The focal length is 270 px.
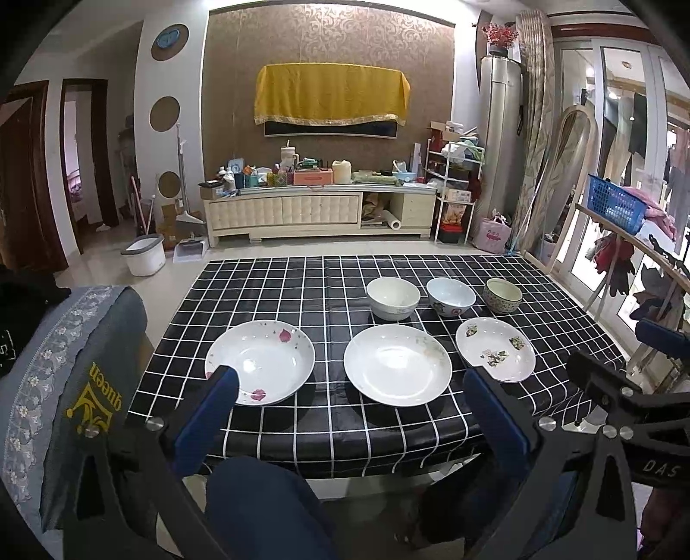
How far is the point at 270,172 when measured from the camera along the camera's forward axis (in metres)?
1.70

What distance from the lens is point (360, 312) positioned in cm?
57.4

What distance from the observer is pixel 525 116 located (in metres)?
1.52

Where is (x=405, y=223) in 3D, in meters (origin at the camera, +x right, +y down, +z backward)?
(0.451, -0.521, -2.015)

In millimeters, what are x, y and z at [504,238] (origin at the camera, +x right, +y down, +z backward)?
(1324, -434, -1930)

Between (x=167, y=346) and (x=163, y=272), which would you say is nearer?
(x=167, y=346)

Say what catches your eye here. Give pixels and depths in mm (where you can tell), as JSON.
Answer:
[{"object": "blue basket", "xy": [615, 202]}, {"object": "patterned plate", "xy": [495, 348], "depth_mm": 475}, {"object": "cluttered TV cabinet", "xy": [319, 207], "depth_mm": 1808}, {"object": "black checked tablecloth", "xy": [301, 292], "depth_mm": 624}, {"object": "white bowl", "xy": [393, 297], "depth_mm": 583}, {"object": "pale blue bowl", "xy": [451, 296]}]

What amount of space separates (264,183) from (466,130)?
178.2 centimetres

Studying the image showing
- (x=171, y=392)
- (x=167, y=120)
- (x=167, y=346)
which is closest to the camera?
(x=171, y=392)

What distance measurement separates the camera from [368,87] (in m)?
1.58

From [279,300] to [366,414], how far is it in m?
0.34

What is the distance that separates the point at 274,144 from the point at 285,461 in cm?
209.7

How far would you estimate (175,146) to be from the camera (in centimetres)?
160.9

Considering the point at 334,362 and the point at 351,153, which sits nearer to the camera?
the point at 334,362

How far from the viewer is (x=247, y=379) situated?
395mm

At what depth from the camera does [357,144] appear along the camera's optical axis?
1884mm

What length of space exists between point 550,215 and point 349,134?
200.0cm

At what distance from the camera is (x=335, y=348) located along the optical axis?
0.48 metres
